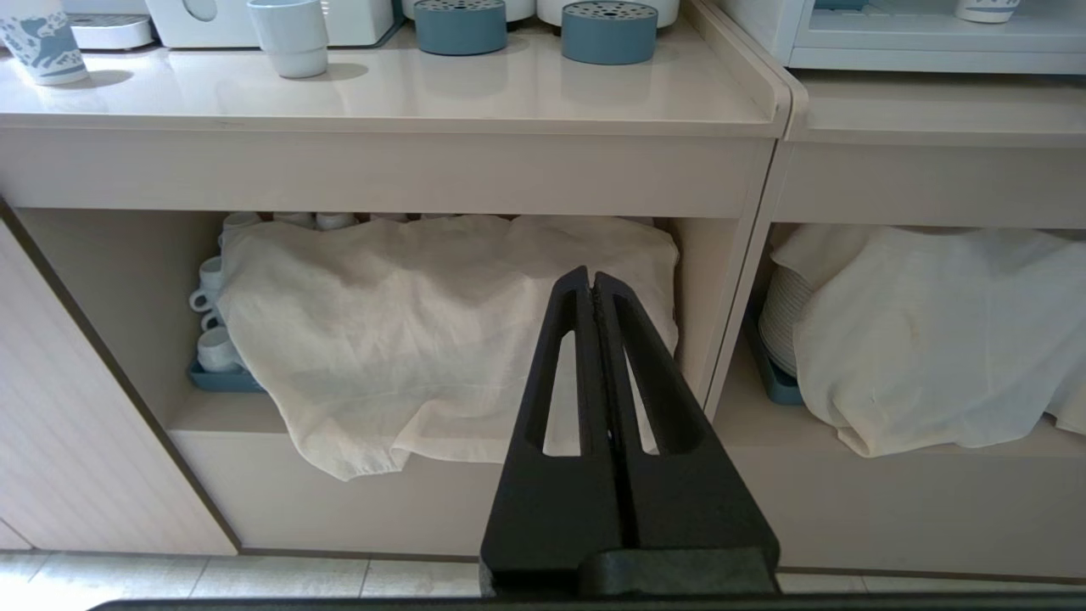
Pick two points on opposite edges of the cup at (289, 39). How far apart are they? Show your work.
Actual span ≈ 7.2 cm
Endpoints: (258, 39), (327, 39)
Span in pixels = 327 − 258 = 69 px
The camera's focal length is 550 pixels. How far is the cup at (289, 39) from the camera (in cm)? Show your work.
Depth = focal length × actual span / span in pixels = 550 × 7.2 / 69 = 57.4 cm
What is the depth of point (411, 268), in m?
0.818
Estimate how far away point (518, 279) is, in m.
0.802
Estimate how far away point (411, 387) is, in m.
0.875
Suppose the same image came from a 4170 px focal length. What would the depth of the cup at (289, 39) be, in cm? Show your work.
Depth = focal length × actual span / span in pixels = 4170 × 7.2 / 69 = 435.1 cm
